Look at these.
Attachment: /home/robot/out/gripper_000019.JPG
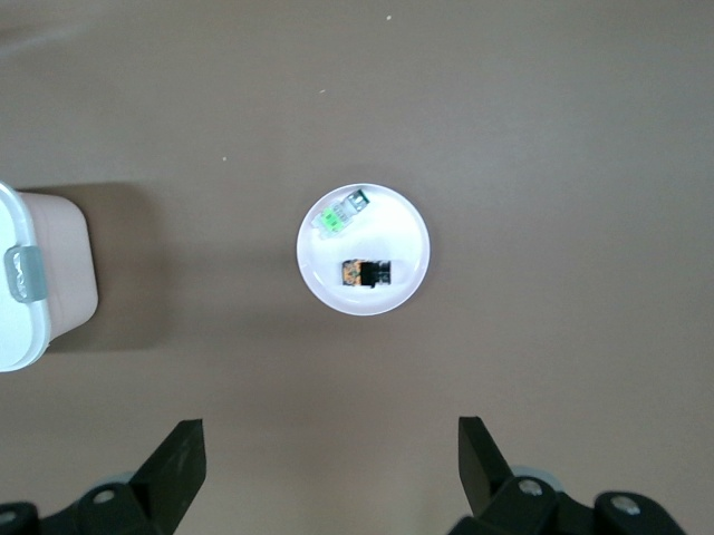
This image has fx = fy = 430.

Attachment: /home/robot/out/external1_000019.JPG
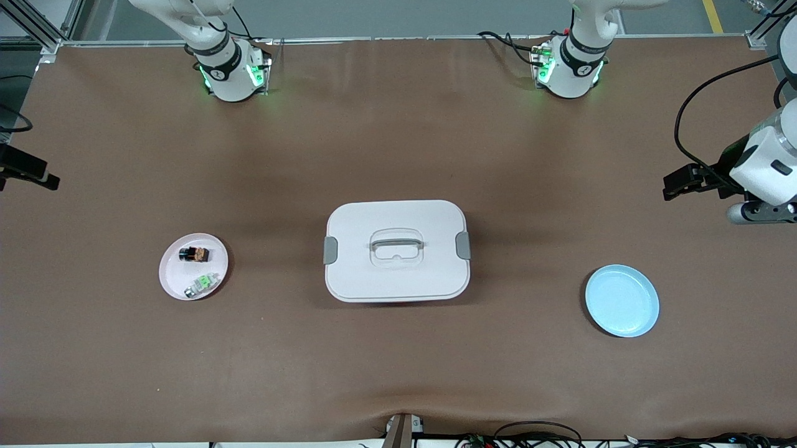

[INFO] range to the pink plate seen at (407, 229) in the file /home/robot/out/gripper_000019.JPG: 605 millimetres
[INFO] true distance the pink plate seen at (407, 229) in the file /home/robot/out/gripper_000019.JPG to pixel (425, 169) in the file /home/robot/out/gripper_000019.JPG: 85 millimetres
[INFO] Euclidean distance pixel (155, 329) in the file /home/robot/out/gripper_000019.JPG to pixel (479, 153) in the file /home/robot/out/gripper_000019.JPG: 545 millimetres
